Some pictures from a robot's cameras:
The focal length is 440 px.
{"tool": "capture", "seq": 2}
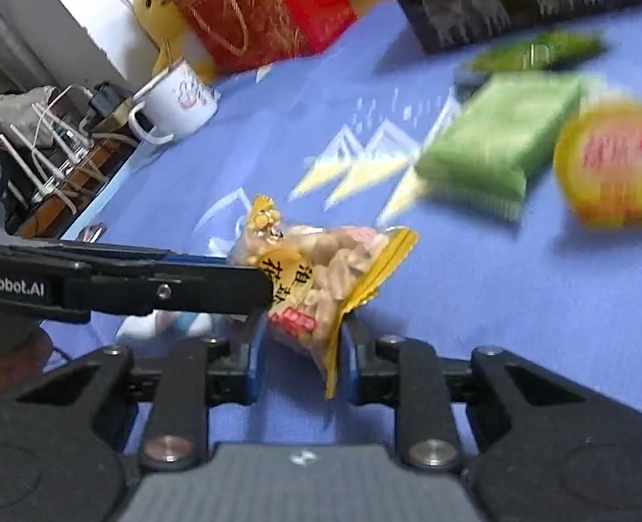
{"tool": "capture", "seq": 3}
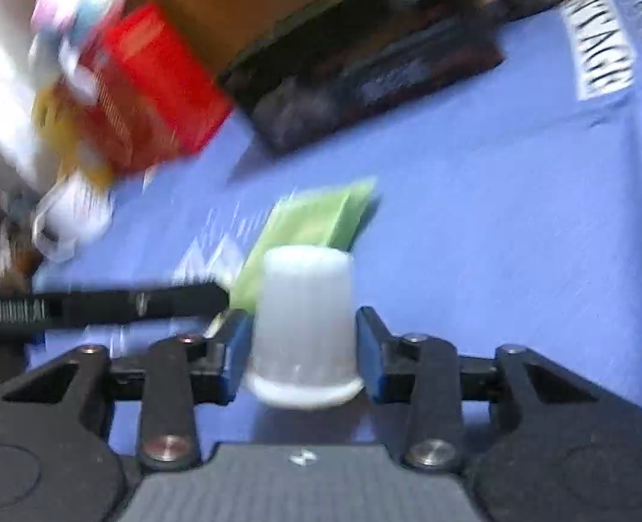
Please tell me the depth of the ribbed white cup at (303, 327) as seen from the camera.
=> 13.0 cm
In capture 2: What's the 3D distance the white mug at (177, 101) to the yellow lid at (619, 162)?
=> 50.2 cm
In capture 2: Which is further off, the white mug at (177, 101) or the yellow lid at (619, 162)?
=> The white mug
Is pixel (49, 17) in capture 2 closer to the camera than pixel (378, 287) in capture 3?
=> No
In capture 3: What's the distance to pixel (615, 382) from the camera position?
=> 9.6 cm
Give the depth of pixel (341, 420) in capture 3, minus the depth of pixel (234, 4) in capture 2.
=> -32.3 cm
